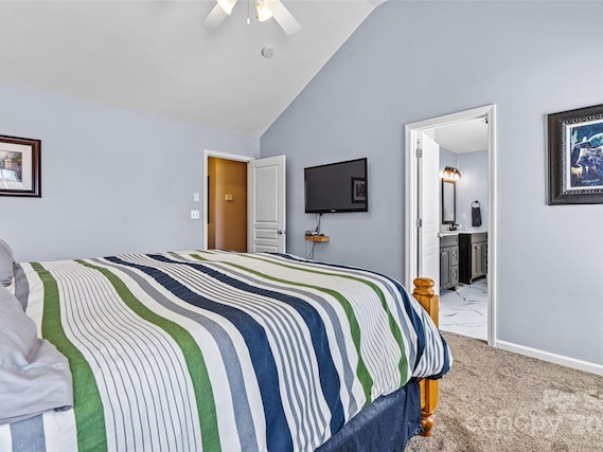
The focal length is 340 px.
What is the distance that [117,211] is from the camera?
12.5 feet

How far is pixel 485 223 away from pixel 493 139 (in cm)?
365

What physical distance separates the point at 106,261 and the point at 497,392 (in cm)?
253

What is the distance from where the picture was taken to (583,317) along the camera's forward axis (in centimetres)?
231

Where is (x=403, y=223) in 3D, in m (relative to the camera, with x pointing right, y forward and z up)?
(1.04, 3.40, 0.02)

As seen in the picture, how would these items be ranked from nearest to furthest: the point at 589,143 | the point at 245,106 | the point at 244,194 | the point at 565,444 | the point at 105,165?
the point at 565,444, the point at 589,143, the point at 105,165, the point at 245,106, the point at 244,194

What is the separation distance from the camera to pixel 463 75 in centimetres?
292

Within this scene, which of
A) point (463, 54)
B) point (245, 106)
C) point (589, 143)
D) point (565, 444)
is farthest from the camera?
point (245, 106)

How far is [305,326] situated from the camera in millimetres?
1041

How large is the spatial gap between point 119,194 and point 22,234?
0.92m

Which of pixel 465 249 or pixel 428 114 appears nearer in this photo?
pixel 428 114

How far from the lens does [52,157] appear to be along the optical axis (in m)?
3.42

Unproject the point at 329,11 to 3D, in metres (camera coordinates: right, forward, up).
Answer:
(0.29, 3.48, 2.23)

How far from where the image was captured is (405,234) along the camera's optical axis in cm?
336

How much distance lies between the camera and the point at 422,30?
3201 millimetres

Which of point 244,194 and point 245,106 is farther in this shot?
point 244,194

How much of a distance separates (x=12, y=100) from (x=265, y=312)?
371 cm

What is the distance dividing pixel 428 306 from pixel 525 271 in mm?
1508

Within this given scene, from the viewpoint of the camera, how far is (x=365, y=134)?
3.72 m

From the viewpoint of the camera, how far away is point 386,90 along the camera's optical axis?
3512mm

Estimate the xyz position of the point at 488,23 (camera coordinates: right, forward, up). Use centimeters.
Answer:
(157, 277, 170)

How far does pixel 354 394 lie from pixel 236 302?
0.51m
